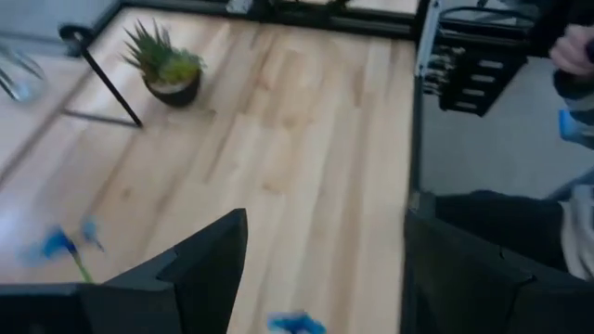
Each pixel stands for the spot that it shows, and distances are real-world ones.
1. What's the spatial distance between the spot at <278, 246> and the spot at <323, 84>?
35.5 cm
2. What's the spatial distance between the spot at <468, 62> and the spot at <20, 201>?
96.8 cm
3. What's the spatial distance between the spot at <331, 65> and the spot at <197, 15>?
35.8 cm
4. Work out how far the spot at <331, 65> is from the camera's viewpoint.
66.9 cm
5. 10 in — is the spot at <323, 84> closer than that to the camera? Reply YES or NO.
NO
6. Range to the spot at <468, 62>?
74.9 cm
